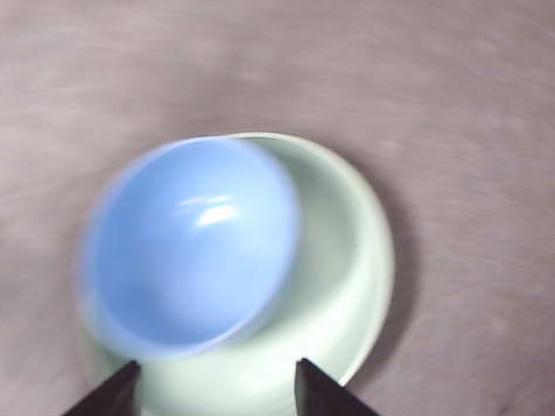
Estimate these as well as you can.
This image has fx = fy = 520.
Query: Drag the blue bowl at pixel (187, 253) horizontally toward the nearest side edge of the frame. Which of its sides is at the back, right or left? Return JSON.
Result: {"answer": "right"}
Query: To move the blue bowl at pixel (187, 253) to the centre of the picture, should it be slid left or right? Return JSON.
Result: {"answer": "right"}
